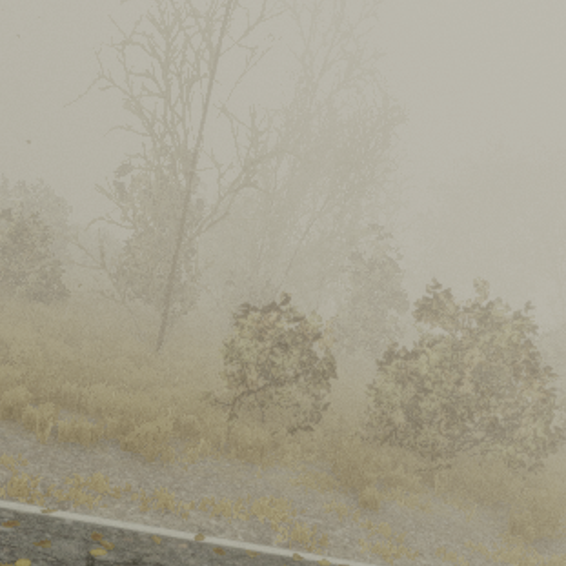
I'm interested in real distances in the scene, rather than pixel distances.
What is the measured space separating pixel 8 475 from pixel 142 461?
1.75 metres

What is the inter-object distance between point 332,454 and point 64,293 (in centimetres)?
1096

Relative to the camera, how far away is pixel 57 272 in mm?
16585

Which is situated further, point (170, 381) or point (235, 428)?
point (170, 381)

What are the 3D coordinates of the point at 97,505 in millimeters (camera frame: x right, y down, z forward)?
(-1938, 2331, 5765)

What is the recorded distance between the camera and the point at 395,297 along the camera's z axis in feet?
57.4

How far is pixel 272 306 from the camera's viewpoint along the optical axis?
33.6ft

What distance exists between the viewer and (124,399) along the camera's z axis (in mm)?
7968

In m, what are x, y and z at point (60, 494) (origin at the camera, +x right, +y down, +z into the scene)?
(-2.32, 2.22, 5.79)

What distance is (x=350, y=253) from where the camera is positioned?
727 inches

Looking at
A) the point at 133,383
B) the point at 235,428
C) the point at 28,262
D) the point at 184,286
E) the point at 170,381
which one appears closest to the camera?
the point at 235,428

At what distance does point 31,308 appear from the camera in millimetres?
14113

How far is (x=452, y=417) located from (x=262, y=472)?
388 centimetres

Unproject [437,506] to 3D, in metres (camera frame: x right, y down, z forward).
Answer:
(2.33, 3.39, 8.31)

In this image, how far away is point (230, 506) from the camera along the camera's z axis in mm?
6352

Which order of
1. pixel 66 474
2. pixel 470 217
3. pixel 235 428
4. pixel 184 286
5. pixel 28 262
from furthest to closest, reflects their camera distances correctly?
pixel 470 217, pixel 184 286, pixel 28 262, pixel 235 428, pixel 66 474

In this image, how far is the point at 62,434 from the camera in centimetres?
738

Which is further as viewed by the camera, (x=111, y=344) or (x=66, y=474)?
(x=111, y=344)

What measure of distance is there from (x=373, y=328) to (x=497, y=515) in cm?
928

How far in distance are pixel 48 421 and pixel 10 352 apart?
11.9 ft

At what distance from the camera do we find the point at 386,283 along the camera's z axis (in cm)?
1945

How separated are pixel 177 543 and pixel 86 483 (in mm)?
1615

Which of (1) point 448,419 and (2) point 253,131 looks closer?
(1) point 448,419
